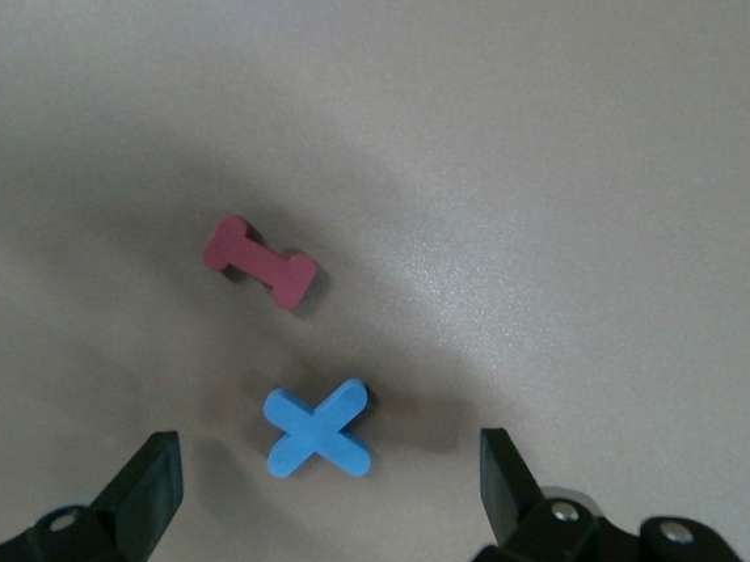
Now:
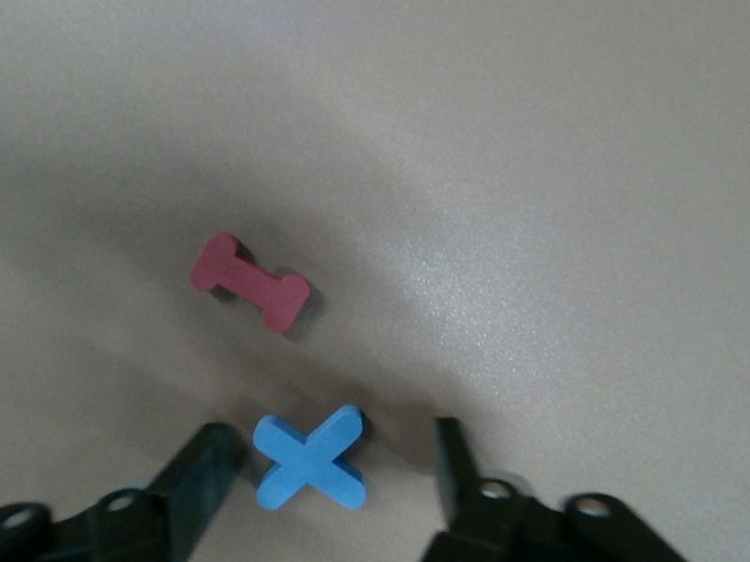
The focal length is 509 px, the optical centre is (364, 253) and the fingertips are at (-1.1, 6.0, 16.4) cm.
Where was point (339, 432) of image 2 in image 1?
[345, 404]
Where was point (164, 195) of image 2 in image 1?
[177, 181]
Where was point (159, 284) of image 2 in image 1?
[170, 266]
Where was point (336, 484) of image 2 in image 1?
[342, 452]
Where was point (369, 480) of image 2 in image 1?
[373, 449]
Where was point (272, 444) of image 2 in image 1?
[281, 416]
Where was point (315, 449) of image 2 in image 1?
[322, 420]
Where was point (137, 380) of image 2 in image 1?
[145, 360]
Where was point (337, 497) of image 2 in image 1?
[343, 465]
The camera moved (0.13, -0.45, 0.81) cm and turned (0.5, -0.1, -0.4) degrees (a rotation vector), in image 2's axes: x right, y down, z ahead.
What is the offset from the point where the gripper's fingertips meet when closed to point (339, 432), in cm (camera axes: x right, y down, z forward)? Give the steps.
Match in image 1: (345, 404)
Lens distortion: small
Without the rotation = (345, 404) rotated by (-0.5, 0.1, 0.4) degrees = (345, 409)
Shift in y = 409 - 432 = -23 px
Pixels from centre = 409 - 253 = 156 px
Depth = (focal length * move down - pixels from centre * move ahead) / shift = (509 * (-0.45) - 156 * 0.81) / (-23) = (-229.05 - 126.36) / (-23) = -355.41 / (-23) = 15.5 cm
Right of the camera = (x - centre x) * depth / focal length = (339 - 364) * 15.5 / 509 = -0.8 cm
Down from the camera = (y - centre y) * depth / focal length = (432 - 253) * 15.5 / 509 = 5.5 cm
From the fingertips = (right, down, depth) - fingertips = (-0.8, 5.5, 15.5) - (-1.1, 6.0, 16.4) = (0.3, -0.5, -0.9) cm
Between the fingers? yes
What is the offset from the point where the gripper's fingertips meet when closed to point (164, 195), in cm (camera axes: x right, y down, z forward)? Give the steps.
Match in image 1: (177, 181)
Lens distortion: small
Without the rotation = (177, 181) rotated by (-0.5, 0.1, 0.4) degrees = (179, 184)
Shift in x = 179 - 164 = 15 px
Pixels from centre = 179 - 364 = -185 px
Depth = (focal length * move right - pixels from centre * move ahead) / shift = (509 * 0.13 - (-185) * 0.81) / 15 = (66.17 - (-149.85)) / 15 = 216.02 / 15 = 14.4 cm
Right of the camera = (x - centre x) * depth / focal length = (164 - 364) * 14.4 / 509 = -5.7 cm
Down from the camera = (y - centre y) * depth / focal length = (195 - 253) * 14.4 / 509 = -1.6 cm
From the fingertips = (right, down, depth) - fingertips = (-5.7, -1.6, 14.4) - (-1.1, 6.0, 16.4) = (-4.6, -7.6, -2.0) cm
Between the fingers? no
